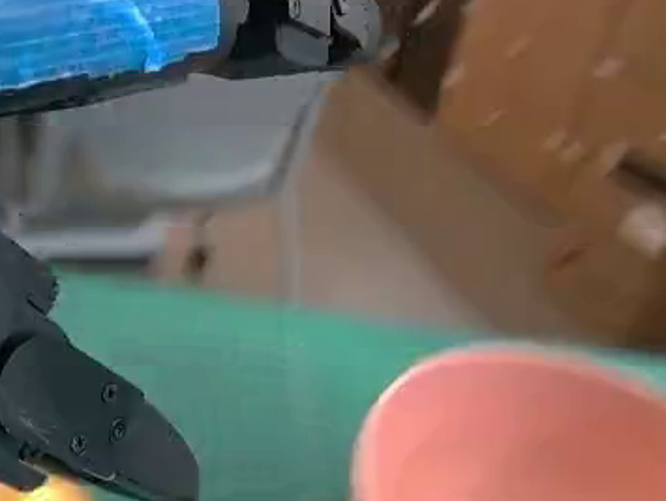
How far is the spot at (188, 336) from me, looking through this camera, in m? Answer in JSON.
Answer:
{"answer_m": 0.458}
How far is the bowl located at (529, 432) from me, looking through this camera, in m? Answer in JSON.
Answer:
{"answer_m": 0.359}
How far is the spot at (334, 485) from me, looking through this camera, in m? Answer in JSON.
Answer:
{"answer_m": 0.391}
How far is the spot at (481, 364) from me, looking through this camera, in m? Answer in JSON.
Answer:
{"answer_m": 0.350}
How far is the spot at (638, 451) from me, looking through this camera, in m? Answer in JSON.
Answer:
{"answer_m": 0.357}
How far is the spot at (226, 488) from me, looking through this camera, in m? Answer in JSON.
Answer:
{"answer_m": 0.369}
